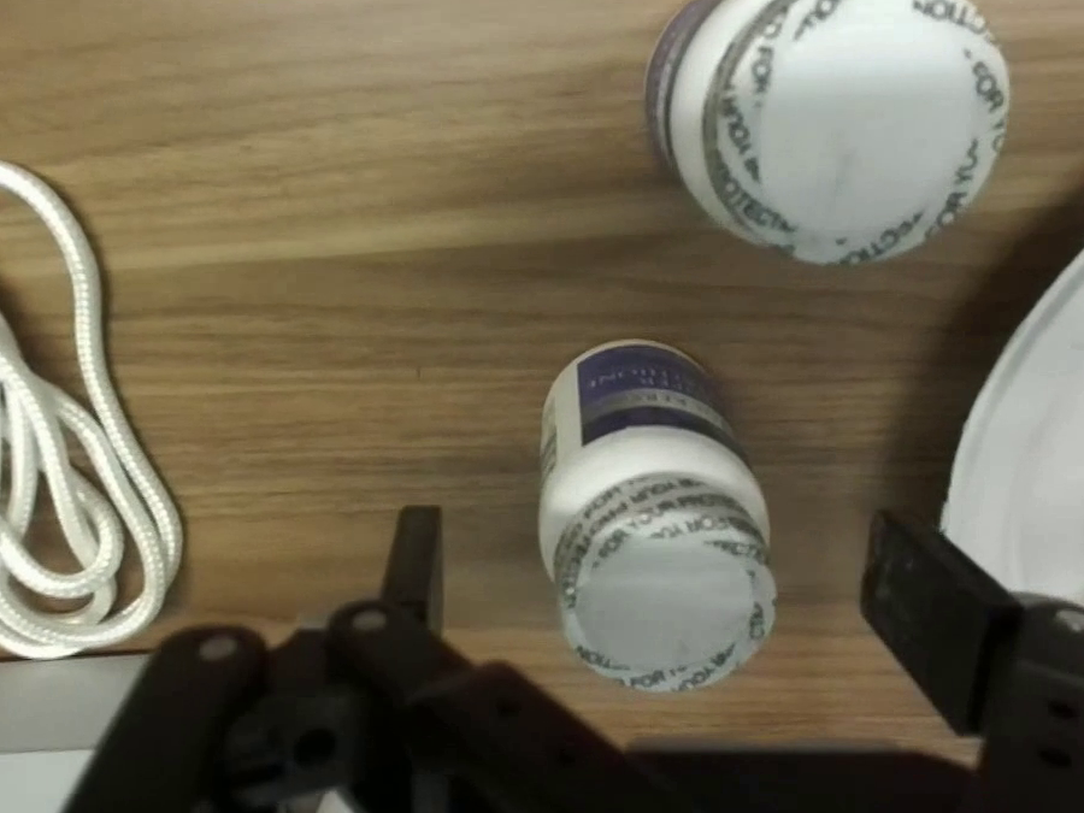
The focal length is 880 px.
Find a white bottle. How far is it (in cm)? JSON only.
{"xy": [657, 498], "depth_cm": 15.5}
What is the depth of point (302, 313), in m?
0.228
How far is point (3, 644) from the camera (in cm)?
27.2
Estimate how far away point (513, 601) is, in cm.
26.1
